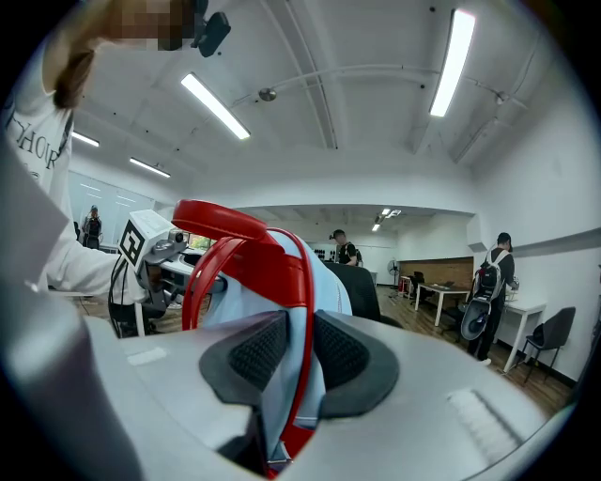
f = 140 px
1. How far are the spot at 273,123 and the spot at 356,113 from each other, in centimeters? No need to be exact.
150 cm
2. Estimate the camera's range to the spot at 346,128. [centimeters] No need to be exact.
I'd estimate 209 cm.
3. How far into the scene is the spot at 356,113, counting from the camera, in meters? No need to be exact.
I'd say 1.74 m.
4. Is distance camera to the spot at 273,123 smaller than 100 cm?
No
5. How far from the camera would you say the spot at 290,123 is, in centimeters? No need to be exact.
Roughly 222 cm.
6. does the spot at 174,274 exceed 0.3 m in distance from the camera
No
